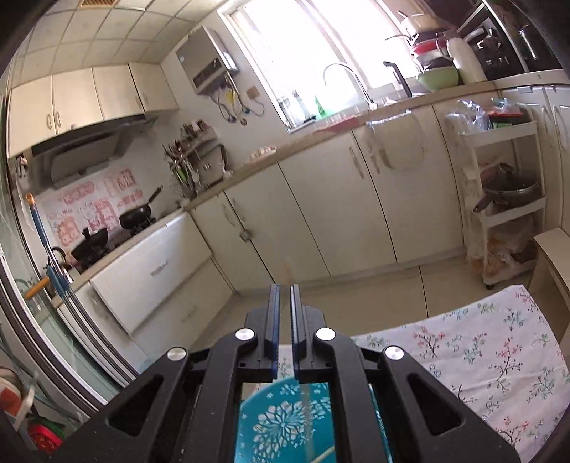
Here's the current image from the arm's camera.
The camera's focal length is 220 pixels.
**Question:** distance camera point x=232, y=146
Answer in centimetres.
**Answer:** Approximately 156 cm.

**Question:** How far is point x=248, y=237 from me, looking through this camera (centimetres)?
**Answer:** Estimated at 121 cm.

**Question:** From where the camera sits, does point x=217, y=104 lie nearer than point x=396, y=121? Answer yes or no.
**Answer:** No.

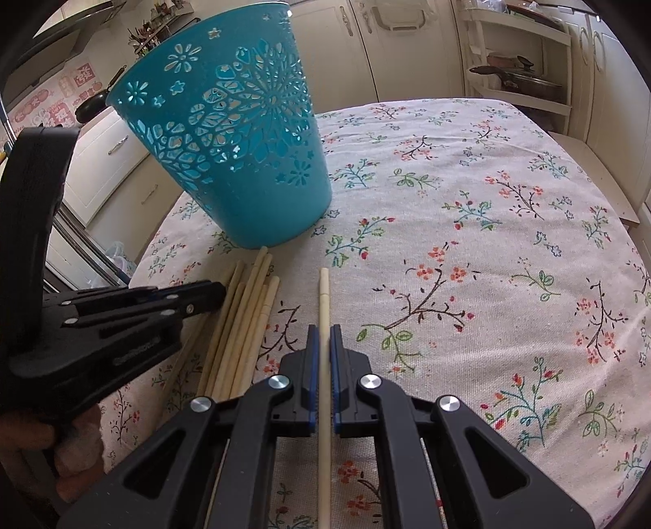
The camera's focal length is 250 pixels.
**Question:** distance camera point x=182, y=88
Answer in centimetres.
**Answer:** Approximately 8 cm.

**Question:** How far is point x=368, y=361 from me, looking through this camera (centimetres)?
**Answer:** Estimated at 9 cm.

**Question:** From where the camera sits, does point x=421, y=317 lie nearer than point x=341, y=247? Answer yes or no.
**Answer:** Yes.

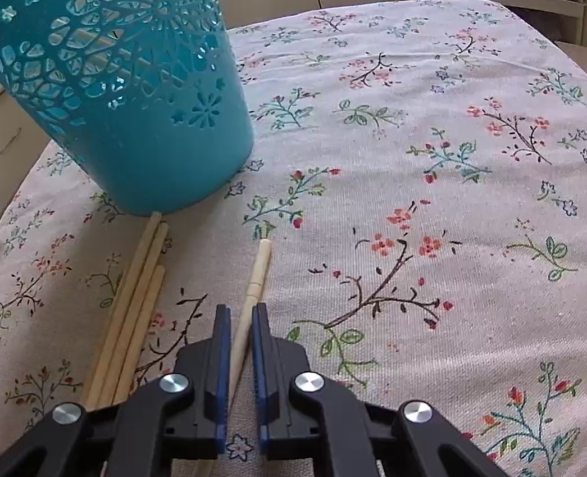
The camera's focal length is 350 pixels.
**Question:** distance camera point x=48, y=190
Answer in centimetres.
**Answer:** Approximately 22 cm.

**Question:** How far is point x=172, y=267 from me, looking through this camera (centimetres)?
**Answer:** Estimated at 16 cm.

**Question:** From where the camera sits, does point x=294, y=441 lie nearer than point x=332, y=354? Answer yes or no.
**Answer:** Yes.

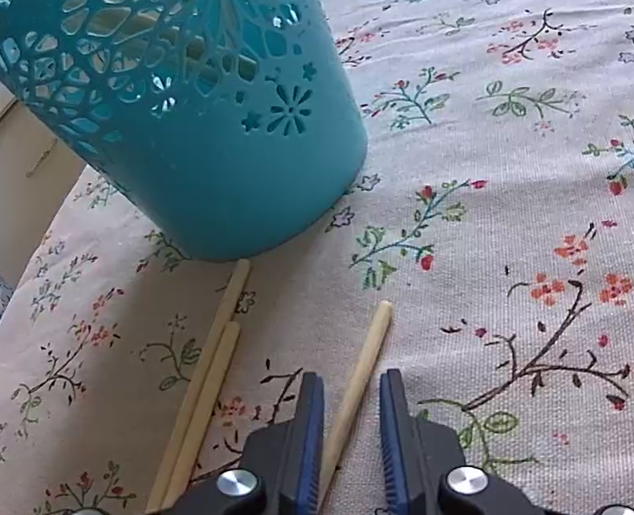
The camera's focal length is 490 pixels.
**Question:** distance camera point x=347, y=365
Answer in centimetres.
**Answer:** Approximately 14 cm.

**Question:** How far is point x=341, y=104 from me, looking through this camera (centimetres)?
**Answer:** Estimated at 18 cm.

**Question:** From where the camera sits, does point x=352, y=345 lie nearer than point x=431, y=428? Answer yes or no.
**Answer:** No.

